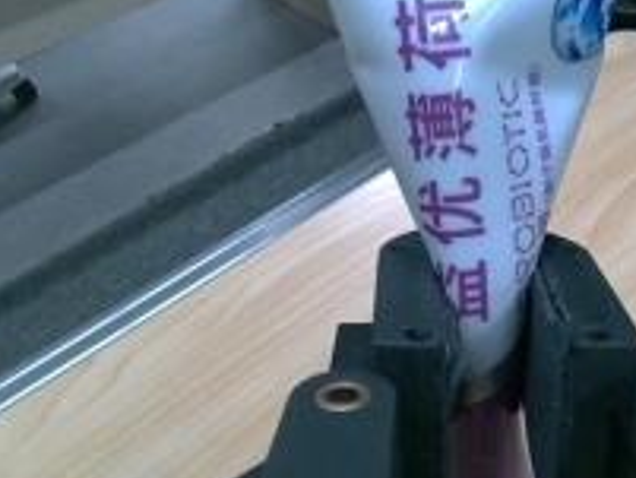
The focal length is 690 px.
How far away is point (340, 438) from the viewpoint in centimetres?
6.6

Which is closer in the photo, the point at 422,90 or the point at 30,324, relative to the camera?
the point at 422,90

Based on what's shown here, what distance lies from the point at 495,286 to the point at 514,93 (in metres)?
0.025

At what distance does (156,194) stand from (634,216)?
114.7 centimetres

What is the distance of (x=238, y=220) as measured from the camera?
4.270ft

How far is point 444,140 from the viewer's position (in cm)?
7.9

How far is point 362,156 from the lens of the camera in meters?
1.358

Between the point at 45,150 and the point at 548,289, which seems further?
the point at 45,150

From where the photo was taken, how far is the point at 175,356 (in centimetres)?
35.8

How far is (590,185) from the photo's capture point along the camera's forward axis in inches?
15.01

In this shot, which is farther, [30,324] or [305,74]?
[305,74]

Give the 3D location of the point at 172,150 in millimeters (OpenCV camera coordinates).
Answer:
(-296, -184, 1486)

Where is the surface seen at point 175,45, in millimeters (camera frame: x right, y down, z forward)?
(-349, -484, 1792)

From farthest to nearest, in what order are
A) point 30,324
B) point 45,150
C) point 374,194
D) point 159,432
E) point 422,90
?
1. point 45,150
2. point 30,324
3. point 374,194
4. point 159,432
5. point 422,90

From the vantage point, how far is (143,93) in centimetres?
166.1

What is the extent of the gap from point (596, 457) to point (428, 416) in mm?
21

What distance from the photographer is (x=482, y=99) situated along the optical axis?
7.6 centimetres

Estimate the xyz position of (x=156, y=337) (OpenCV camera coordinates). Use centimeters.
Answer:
(-8.2, 5.1, 36.9)

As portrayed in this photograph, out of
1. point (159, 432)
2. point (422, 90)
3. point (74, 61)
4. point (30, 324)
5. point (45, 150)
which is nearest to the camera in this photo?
point (422, 90)

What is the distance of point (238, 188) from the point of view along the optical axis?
1363 millimetres

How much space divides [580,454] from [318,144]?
1.357 m

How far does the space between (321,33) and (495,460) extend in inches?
67.25

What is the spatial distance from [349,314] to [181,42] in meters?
1.577
